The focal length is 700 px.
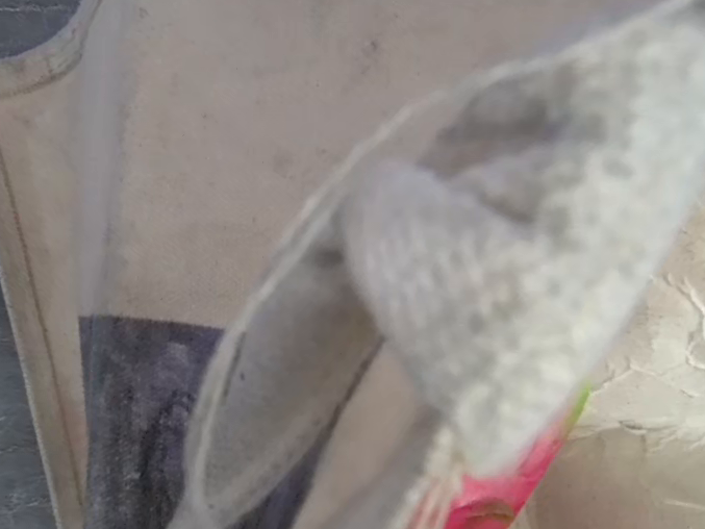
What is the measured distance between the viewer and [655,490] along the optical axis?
30.8cm

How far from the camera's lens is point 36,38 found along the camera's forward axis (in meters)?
0.313

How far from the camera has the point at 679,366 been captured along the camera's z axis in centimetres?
29.8

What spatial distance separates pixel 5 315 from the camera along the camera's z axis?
282mm

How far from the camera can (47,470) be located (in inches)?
10.66
